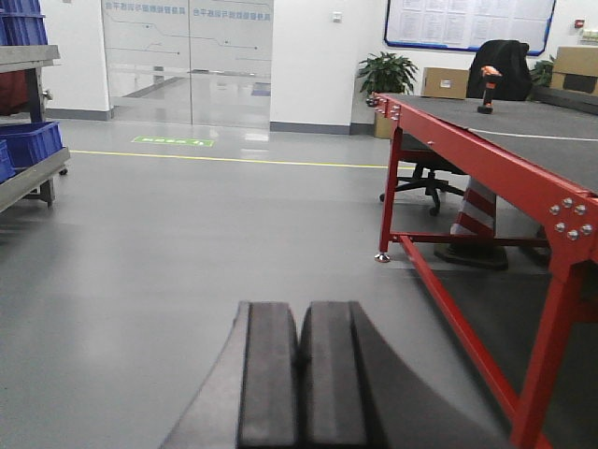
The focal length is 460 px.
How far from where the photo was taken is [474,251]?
7.696 feet

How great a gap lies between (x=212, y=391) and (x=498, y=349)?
1.774m

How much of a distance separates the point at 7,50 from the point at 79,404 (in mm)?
1483

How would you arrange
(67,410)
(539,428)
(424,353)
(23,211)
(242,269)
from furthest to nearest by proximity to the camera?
1. (23,211)
2. (242,269)
3. (424,353)
4. (67,410)
5. (539,428)

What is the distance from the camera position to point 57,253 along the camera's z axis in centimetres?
213.2

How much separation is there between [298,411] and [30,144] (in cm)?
249.6

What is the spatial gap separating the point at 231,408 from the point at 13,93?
353.9 cm

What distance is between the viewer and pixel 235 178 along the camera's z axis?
347.2 cm

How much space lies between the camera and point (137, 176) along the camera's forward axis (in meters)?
3.375

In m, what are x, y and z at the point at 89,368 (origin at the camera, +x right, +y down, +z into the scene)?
(-0.643, 0.486, 1.419)

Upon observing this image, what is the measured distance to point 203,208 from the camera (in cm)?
283.0

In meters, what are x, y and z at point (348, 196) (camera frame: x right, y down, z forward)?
(0.336, -0.086, 3.193)

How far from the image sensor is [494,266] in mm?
2233

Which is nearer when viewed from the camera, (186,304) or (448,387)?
(448,387)

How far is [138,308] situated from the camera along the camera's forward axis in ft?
5.732

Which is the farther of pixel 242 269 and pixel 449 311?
pixel 242 269

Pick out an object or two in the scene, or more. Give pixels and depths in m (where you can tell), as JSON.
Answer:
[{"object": "scanner gun", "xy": [489, 91]}, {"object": "package", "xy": [444, 83], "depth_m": 2.413}, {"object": "wider cardboard box", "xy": [575, 70]}]

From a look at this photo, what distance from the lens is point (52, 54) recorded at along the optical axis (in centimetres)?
234.9
